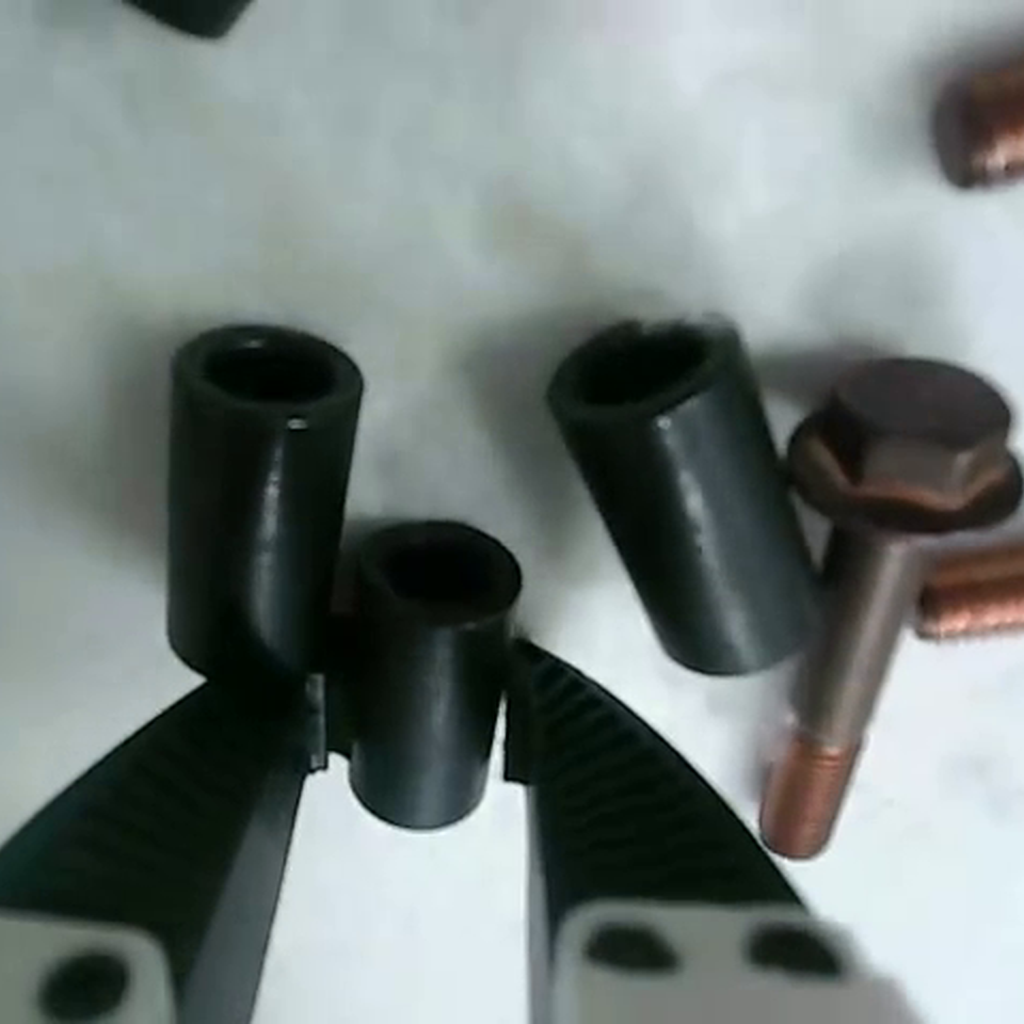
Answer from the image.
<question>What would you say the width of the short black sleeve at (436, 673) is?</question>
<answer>1.8 centimeters.</answer>
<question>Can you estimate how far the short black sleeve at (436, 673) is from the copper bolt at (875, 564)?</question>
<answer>4.7 centimeters.</answer>
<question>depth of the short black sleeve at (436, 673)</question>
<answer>10.6 centimeters.</answer>
